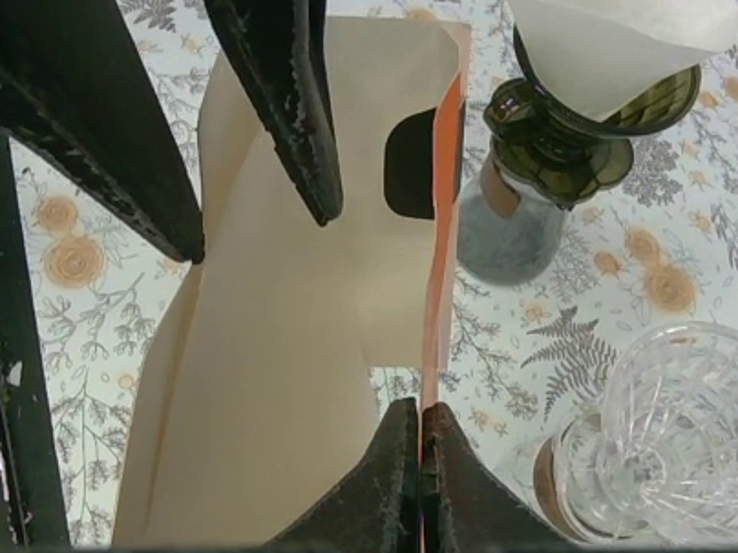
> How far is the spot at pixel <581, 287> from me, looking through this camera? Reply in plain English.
The distance between the lens and the spot at pixel <581, 287> is 0.557 m.
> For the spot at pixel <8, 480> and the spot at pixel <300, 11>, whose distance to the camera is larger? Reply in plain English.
Of the spot at pixel <8, 480> and the spot at pixel <300, 11>, the more remote from the camera is the spot at pixel <8, 480>.
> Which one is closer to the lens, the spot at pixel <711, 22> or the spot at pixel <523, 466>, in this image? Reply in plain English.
Between the spot at pixel <711, 22> and the spot at pixel <523, 466>, the one that comes first in depth is the spot at pixel <711, 22>.
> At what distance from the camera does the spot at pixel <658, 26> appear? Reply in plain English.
From the lens, the spot at pixel <658, 26> is about 0.345 m away.
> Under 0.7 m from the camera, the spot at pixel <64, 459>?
yes
